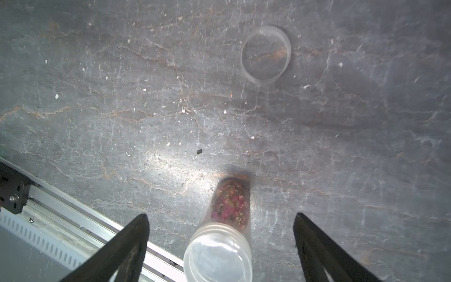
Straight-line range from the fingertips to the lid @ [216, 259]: two inches.
